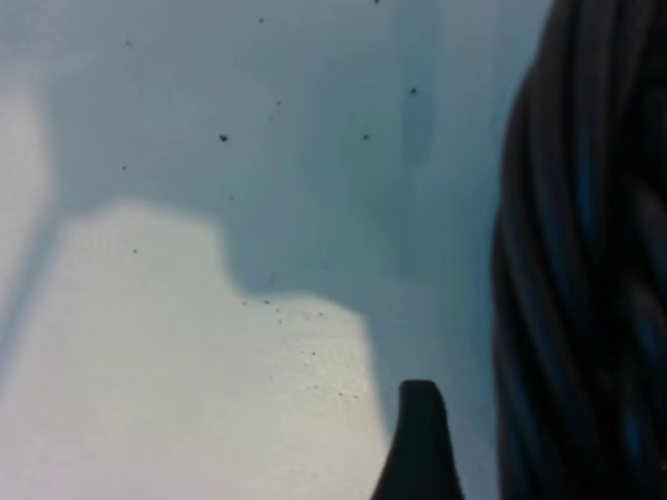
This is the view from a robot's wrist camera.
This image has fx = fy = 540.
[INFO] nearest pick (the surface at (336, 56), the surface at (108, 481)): the surface at (336, 56)
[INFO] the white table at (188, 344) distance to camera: 14.9 cm
